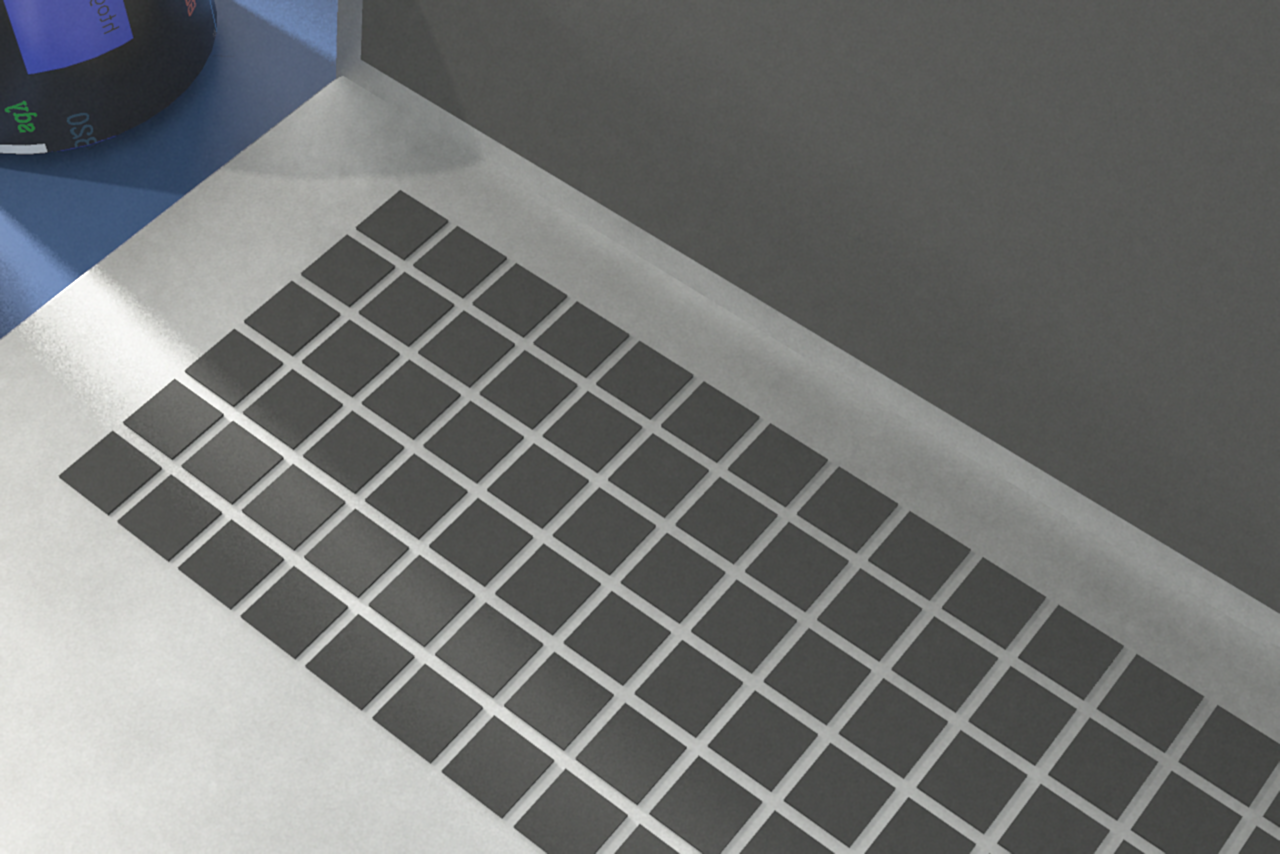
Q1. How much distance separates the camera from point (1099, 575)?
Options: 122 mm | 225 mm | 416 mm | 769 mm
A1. 416 mm

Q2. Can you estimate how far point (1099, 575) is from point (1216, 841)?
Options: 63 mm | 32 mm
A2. 63 mm

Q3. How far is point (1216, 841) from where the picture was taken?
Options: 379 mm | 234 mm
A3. 379 mm

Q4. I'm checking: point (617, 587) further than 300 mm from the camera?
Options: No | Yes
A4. Yes

